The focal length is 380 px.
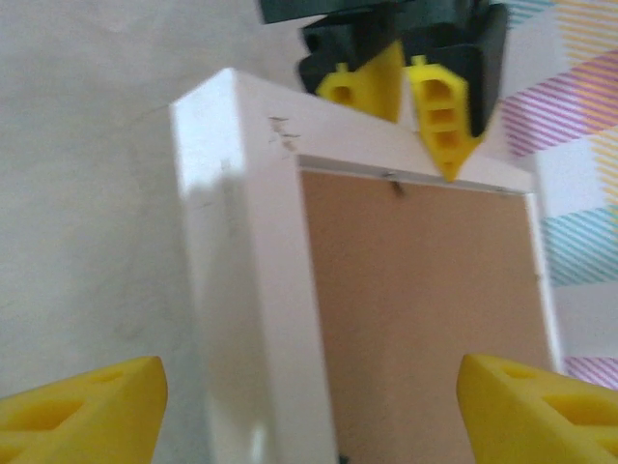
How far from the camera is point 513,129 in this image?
20.01 inches

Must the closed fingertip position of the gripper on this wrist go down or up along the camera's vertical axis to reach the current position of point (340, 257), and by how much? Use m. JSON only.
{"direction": "up", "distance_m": 0.028}

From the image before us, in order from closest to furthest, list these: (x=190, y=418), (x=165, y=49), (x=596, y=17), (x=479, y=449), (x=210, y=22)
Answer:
(x=479, y=449) → (x=190, y=418) → (x=165, y=49) → (x=210, y=22) → (x=596, y=17)

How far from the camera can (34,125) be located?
0.150m

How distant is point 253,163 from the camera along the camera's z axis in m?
0.091

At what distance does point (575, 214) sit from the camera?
458 millimetres

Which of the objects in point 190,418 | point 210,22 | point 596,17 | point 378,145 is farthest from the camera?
point 596,17

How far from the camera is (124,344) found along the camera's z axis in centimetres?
15.4

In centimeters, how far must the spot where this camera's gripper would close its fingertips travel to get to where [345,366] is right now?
2.4

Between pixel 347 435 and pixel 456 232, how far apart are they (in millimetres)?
114

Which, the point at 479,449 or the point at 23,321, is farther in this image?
the point at 23,321

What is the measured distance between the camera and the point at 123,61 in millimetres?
180

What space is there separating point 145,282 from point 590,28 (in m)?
0.560

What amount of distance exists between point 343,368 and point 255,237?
52mm

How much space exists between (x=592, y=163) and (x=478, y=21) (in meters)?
0.421

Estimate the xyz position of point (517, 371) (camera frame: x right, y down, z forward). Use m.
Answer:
(0.045, 0.029, 0.079)

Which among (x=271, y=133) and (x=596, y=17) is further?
(x=596, y=17)

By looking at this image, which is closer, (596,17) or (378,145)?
(378,145)

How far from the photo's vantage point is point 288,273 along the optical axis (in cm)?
9.4

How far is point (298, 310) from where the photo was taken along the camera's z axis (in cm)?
9.5

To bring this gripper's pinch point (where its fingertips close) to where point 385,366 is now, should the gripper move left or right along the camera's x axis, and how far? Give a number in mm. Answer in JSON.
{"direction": "right", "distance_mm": 26}

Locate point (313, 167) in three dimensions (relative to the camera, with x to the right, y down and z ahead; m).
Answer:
(0.003, -0.020, 0.114)

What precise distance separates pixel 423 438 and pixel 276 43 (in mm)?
240

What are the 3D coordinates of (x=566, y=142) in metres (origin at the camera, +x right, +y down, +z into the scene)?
(0.324, -0.112, 0.464)

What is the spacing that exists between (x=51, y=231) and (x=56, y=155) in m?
0.032

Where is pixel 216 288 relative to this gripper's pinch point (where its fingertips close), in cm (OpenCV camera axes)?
(-2.4, -2.1, 0.3)

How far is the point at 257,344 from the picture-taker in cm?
8.8
